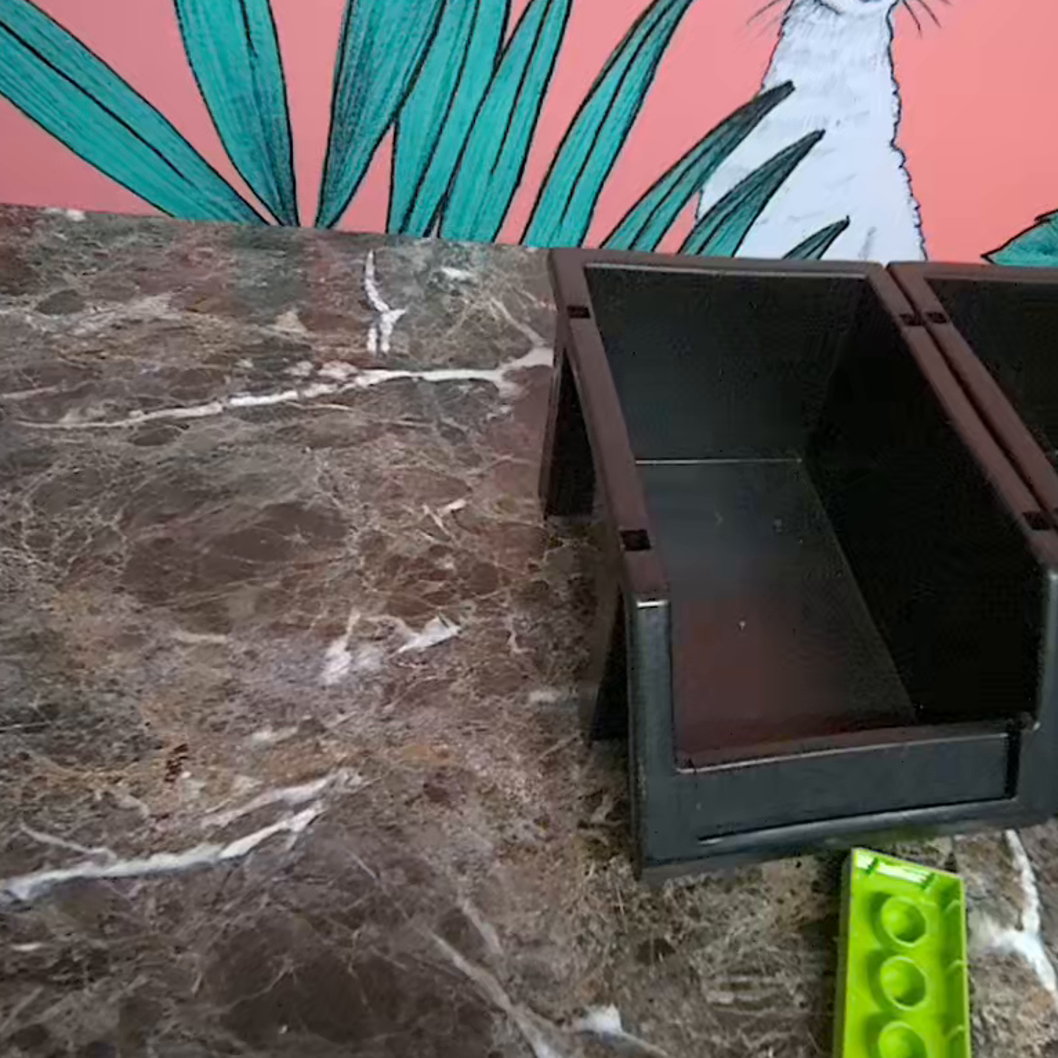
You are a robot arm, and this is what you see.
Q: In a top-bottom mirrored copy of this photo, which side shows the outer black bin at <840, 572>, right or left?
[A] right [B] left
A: [A] right
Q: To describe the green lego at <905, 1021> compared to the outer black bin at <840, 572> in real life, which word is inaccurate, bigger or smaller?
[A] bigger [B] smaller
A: [A] bigger
